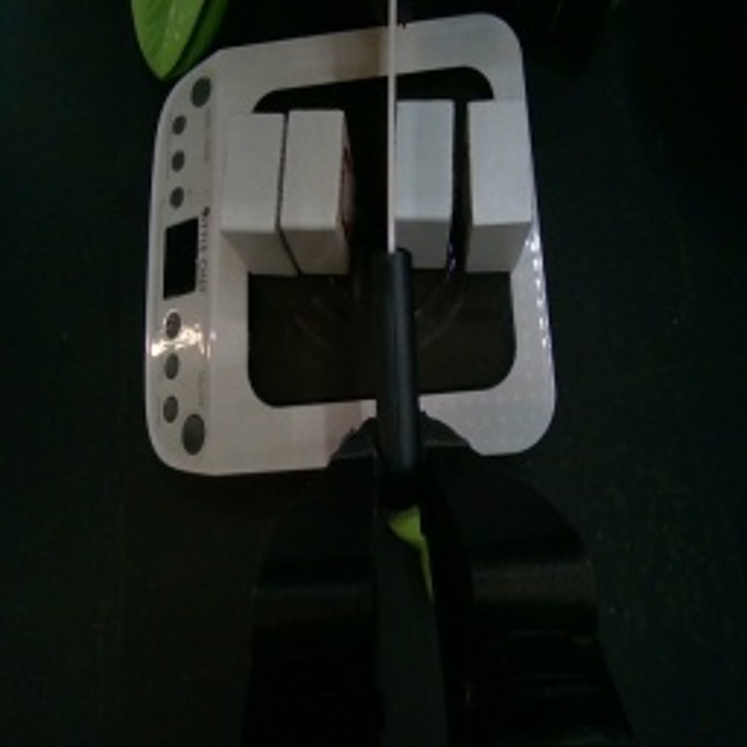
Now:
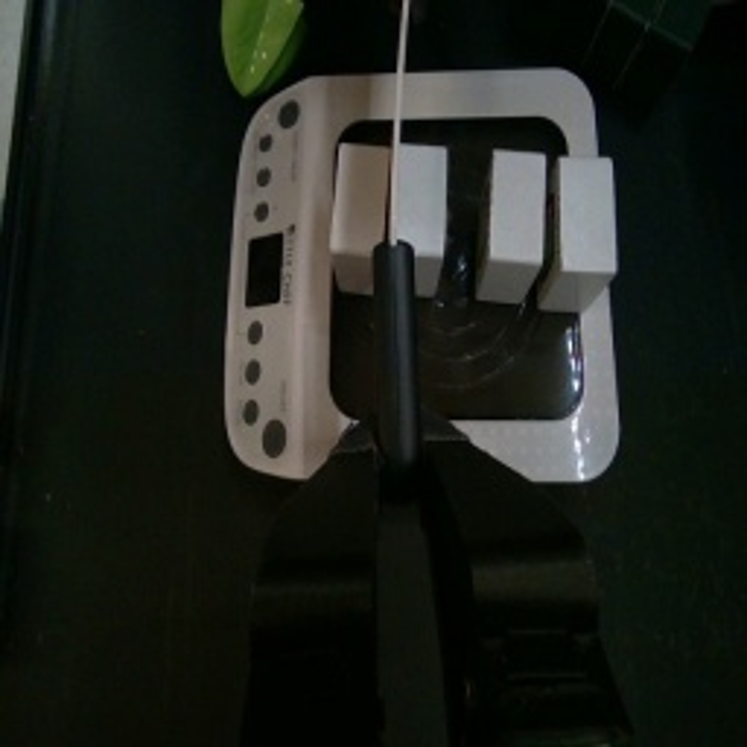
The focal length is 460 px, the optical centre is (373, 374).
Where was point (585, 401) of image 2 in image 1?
[518, 364]
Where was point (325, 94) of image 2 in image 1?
[236, 67]
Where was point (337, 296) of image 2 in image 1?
[250, 278]
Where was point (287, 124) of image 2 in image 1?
[199, 102]
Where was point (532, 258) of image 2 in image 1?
[441, 213]
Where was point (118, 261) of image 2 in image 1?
[40, 264]
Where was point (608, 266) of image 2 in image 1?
[522, 216]
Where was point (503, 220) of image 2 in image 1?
[409, 176]
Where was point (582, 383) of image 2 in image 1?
[514, 346]
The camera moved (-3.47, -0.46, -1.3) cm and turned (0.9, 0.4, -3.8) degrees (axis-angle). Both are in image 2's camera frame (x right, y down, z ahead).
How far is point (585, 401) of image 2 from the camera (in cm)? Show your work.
Same point in image 1: (518, 364)
Lens distortion: small
Corrected for the turn = (518, 364) rotated by (-0.9, -0.4, 3.8) degrees = (515, 381)
Parallax in x = 515 - 585 = -70 px
Pixels from centre = 515 - 373 = 142 px
Depth = (focal length * move right - pixels from centre * move ahead) / parallax = (460 * (-3.47) - 142 * (-1.3)) / (-70) = (-1596.2 - (-184.6)) / (-70) = -1411.6 / (-70) = 20.2 cm
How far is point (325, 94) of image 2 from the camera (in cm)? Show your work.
Same point in image 1: (236, 67)
Lens distortion: small, but non-square pixels can throw off triangulation
Estimated depth: about 23.0 cm
